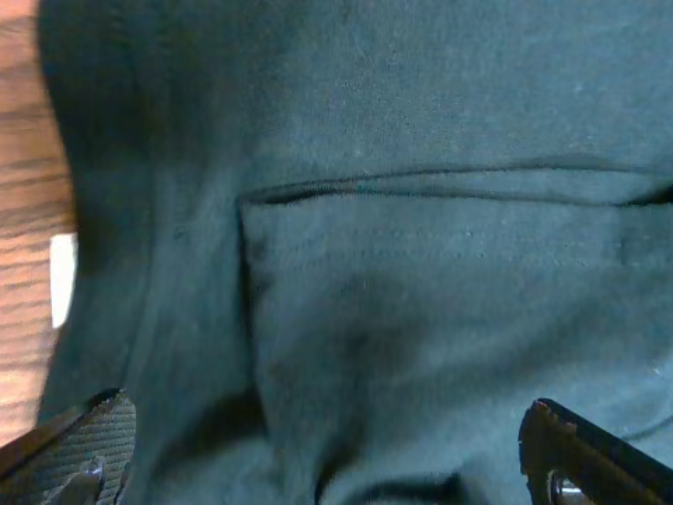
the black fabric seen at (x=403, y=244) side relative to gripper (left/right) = right
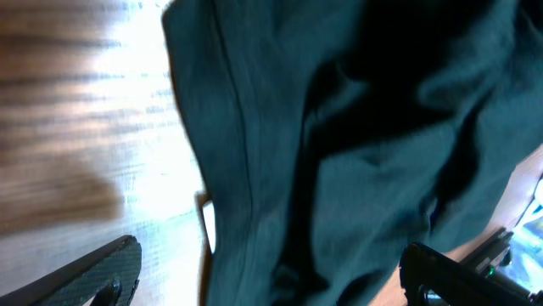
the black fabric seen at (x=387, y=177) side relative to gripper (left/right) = right
